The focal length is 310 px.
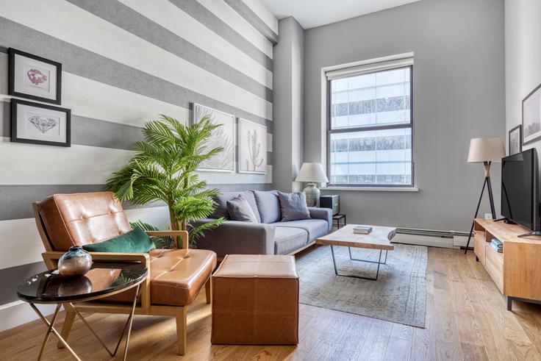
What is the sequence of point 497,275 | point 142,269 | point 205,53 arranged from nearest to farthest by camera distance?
point 142,269 < point 497,275 < point 205,53

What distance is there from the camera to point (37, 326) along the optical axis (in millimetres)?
1989

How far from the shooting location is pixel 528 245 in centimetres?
219

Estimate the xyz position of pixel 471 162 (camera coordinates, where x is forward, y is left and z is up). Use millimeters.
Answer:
(4137, -2675, 235)

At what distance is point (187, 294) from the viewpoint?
5.43 ft

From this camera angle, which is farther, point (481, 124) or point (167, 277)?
point (481, 124)

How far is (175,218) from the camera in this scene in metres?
2.65

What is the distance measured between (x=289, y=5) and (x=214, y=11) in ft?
4.81

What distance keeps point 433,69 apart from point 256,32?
264 centimetres

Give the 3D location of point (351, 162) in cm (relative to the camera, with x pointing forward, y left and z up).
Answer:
(521, -136, 31)

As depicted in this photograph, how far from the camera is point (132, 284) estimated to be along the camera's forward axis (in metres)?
1.31

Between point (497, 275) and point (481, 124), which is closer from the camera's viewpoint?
point (497, 275)

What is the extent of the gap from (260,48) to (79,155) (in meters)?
3.31

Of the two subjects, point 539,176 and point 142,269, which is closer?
point 142,269

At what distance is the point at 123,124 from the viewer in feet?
8.69

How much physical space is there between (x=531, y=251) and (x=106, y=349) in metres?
2.79

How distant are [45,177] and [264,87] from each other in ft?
11.3

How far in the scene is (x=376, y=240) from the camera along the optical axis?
2.84m

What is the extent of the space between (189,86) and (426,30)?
3.57m

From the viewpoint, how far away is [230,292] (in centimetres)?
176

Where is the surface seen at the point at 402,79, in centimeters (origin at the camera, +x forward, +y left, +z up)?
(484, -205, 157)

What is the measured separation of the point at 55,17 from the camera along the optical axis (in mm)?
2160

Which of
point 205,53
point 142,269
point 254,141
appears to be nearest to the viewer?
point 142,269
